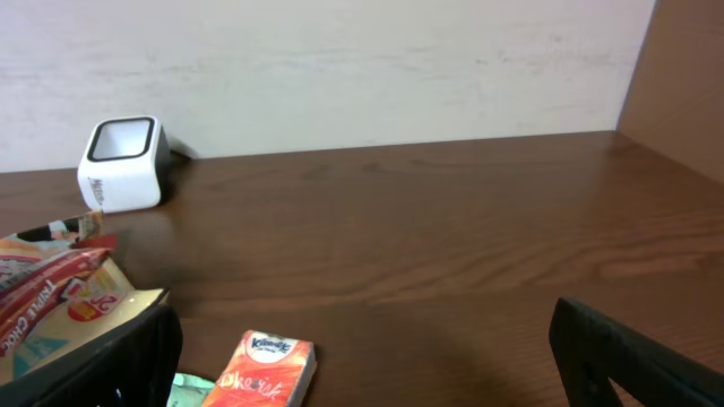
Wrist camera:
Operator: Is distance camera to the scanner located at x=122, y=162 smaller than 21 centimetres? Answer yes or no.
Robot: No.
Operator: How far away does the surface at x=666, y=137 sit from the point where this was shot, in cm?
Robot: 55.9 centimetres.
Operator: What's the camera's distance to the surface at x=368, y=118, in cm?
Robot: 59.4 centimetres.
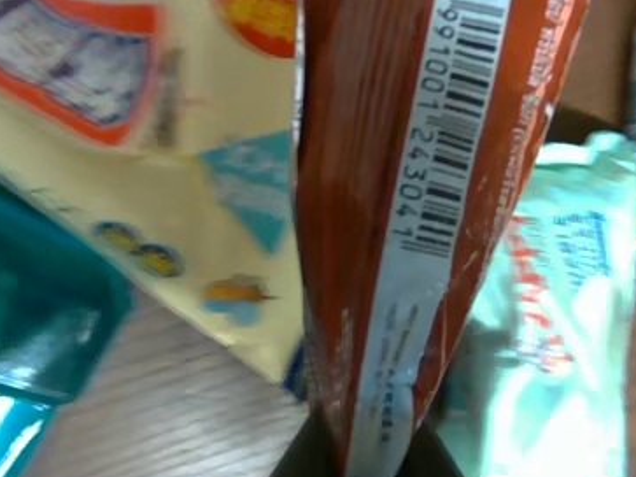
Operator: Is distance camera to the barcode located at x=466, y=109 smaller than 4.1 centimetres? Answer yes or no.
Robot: No.
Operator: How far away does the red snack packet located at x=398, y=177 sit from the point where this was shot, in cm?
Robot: 6.5 centimetres.
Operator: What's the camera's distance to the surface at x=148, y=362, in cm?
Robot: 16.9 centimetres.
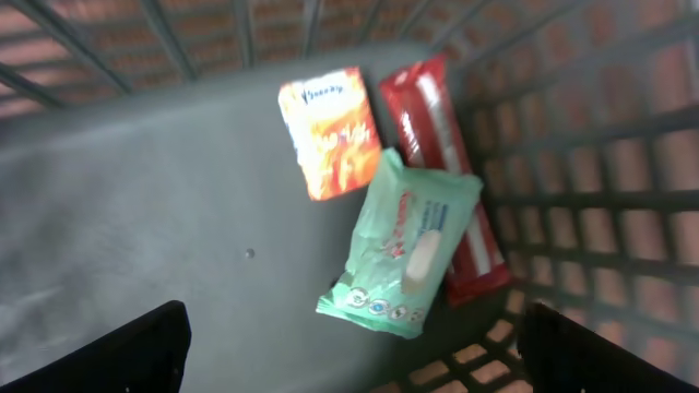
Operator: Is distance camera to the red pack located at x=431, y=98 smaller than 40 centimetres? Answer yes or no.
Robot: Yes.
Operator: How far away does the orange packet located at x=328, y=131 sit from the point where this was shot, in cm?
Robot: 21.9 centimetres.
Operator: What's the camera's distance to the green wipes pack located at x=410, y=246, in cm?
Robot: 23.1 centimetres.
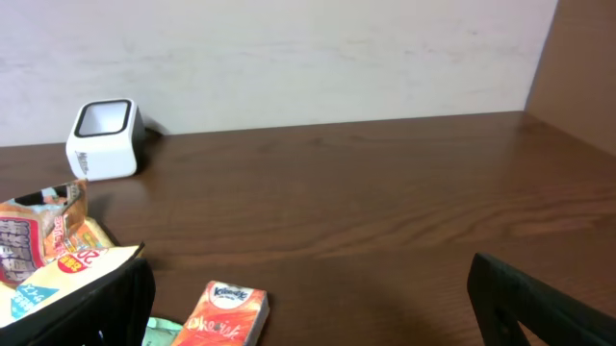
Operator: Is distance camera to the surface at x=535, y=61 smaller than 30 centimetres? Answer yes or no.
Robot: No.
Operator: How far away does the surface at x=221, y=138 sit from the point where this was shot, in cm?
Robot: 57.4 centimetres.
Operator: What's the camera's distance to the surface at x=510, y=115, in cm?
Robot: 63.9 centimetres.
